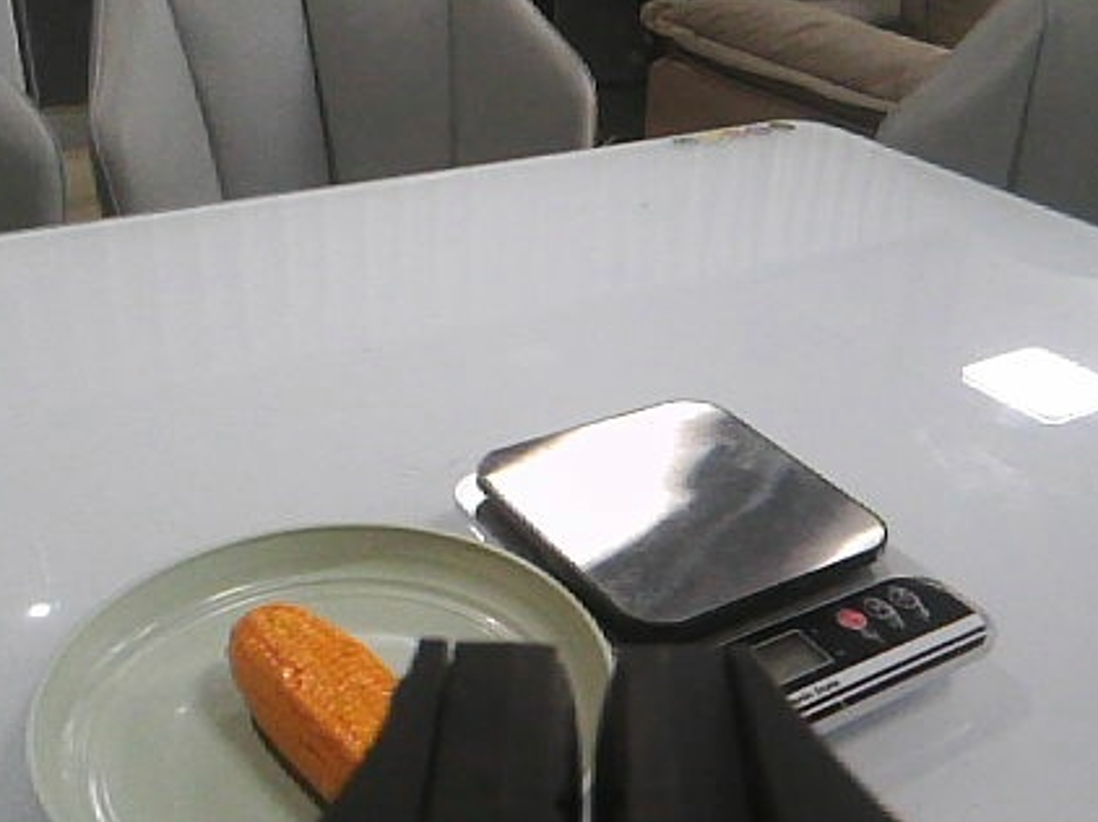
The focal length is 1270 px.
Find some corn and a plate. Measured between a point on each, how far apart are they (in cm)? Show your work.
Corn: pixel (316, 688), depth ≈ 41.9 cm
Plate: pixel (154, 776), depth ≈ 42.8 cm
Gap across the image ≈ 6.3 cm
Depth gap = 42.8 − 41.9 = 0.9 cm
Total distance = √(gap across the image² + depth gap²) = √(6.3² + 0.9²) = 6.4 cm
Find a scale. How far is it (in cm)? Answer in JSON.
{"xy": [690, 531], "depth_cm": 52.5}
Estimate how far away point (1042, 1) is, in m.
1.144
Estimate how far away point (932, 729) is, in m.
0.487
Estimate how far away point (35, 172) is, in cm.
102.4
